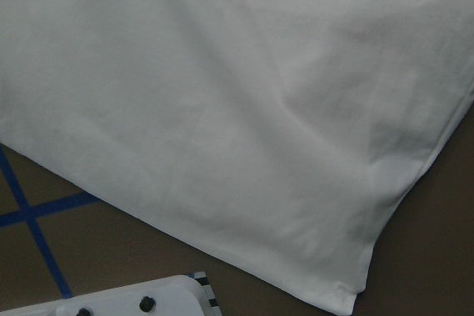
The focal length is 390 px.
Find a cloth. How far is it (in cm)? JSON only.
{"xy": [260, 115], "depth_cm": 24.5}
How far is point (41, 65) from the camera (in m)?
0.268
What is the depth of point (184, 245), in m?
0.290
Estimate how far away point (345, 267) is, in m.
0.264
